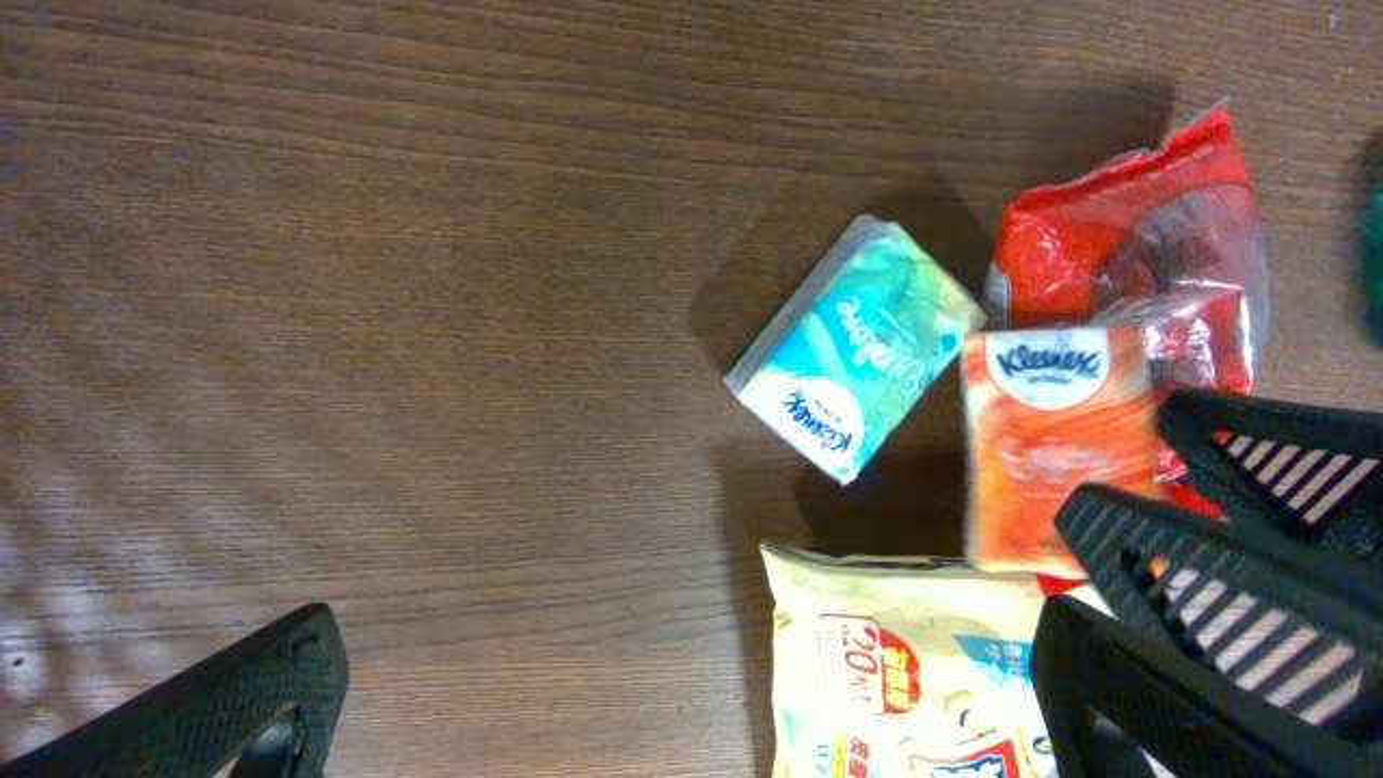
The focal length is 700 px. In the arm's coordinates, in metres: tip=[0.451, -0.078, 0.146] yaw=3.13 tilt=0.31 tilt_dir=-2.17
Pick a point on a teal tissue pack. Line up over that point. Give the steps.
Teal tissue pack: at (833, 374)
Where the gripper would land: (615, 398)
Gap right in the image ≈ 0.069 m
Gap up in the image ≈ 0.012 m
Image right, in the arm's axes = (cos(yaw), sin(yaw)) = (cos(3.13), sin(3.13)) = (-1.000, 0.012)
Image up, in the arm's axes = (-sin(yaw), cos(yaw)) = (-0.012, -1.000)
Move = gap right × image right + gap up × image up = 0.069 × (-1.000, 0.012) + 0.012 × (-0.012, -1.000) = (-0.069, -0.011) m
Target = tip + move = (0.451, -0.078) + (-0.069, -0.011) = (0.382, -0.089) m
Length of the move = √((-0.069)² + (-0.011)²) = 0.070 m
Lined up before moving (within 0.02 m)? 0.070 ≥ 0.02, so no
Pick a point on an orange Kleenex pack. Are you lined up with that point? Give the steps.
Orange Kleenex pack: at (1059, 392)
Where the gripper would land: (615, 398)
Gap right in the image ≈ 0.132 m
Gap up in the image ≈ 0.010 m
Image right, in the arm's axes = (cos(yaw), sin(yaw)) = (cos(3.13), sin(3.13)) = (-1.000, 0.012)
Image up, in the arm's axes = (-sin(yaw), cos(yaw)) = (-0.012, -1.000)
Move = gap right × image right + gap up × image up = 0.132 × (-1.000, 0.012) + 0.010 × (-0.012, -1.000) = (-0.132, -0.008) m
Target = tip + move = (0.451, -0.078) + (-0.132, -0.008) = (0.319, -0.086) m
Length of the move = √((-0.132)² + (-0.008)²) = 0.132 m
Lined up (within 0.02 m)? 0.132 ≥ 0.02, so no
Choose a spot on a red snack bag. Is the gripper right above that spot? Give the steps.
Red snack bag: at (1131, 245)
Where the gripper would land: (615, 398)
Gap right in the image ≈ 0.155 m
Gap up in the image ≈ 0.054 m
Image right, in the arm's axes = (cos(yaw), sin(yaw)) = (cos(3.13), sin(3.13)) = (-1.000, 0.012)
Image up, in the arm's axes = (-sin(yaw), cos(yaw)) = (-0.012, -1.000)
Move = gap right × image right + gap up × image up = 0.155 × (-1.000, 0.012) + 0.054 × (-0.012, -1.000) = (-0.156, -0.052) m
Target = tip + move = (0.451, -0.078) + (-0.156, -0.052) = (0.295, -0.130) m
Length of the move = √((-0.156)² + (-0.052)²) = 0.164 m
Lined up (within 0.02 m)? 0.164 ≥ 0.02, so no
